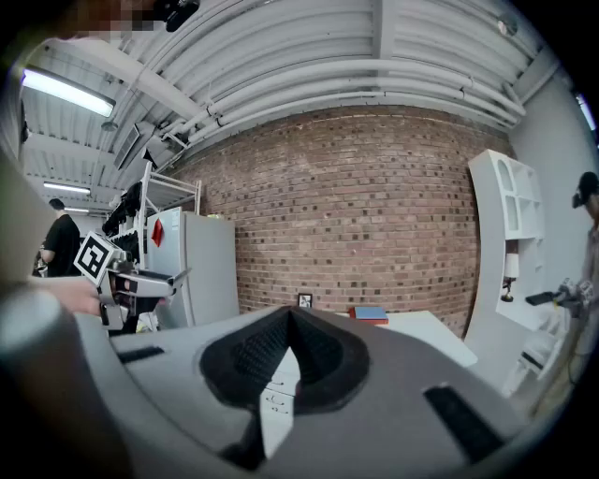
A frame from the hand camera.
**Question:** State how much farther from the camera pixel (260, 260) is than pixel (392, 255). No need to be exact. Say it as you would aloud.
**Answer:** Thirty centimetres

**Question:** Which is closer to where the photo was taken from, pixel (309, 150) or pixel (241, 280)?
**Answer:** Pixel (309, 150)

**Question:** does pixel (186, 197) sit further than 70 centimetres away from the lens
**Answer:** Yes

